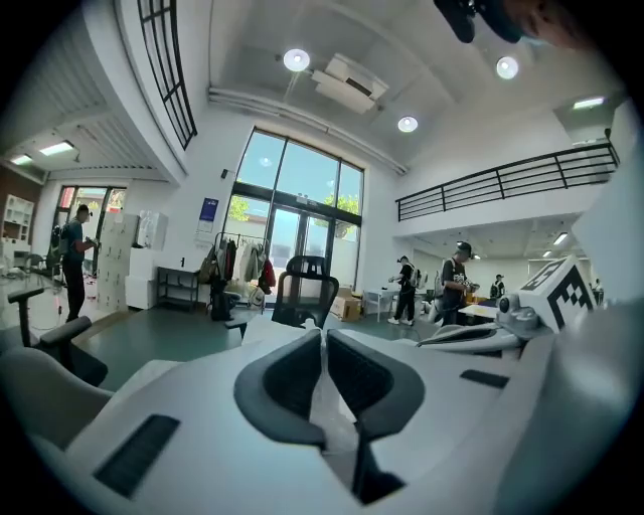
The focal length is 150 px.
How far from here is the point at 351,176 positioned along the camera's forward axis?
4.231m

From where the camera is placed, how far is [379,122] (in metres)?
3.490

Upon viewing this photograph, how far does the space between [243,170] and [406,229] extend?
4600mm

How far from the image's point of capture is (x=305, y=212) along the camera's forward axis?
143.43 inches

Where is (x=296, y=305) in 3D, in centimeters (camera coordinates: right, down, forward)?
(-18.7, 35.8, 110.2)

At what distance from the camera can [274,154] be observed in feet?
10.724

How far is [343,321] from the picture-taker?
300.4cm

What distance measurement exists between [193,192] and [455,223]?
18.729 feet

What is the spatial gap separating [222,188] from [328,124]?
294.5 cm

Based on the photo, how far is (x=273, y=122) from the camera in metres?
2.922

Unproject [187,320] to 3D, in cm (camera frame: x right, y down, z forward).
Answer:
(-203.3, 95.9, 177.8)

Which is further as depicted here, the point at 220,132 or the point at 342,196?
the point at 342,196

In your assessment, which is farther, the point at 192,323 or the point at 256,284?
the point at 256,284

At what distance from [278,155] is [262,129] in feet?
2.951

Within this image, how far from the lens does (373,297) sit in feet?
11.439

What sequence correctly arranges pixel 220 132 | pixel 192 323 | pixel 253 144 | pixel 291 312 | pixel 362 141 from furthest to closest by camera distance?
pixel 362 141
pixel 253 144
pixel 220 132
pixel 192 323
pixel 291 312

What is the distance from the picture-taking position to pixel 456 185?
2.868m

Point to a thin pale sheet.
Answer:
[330,407]
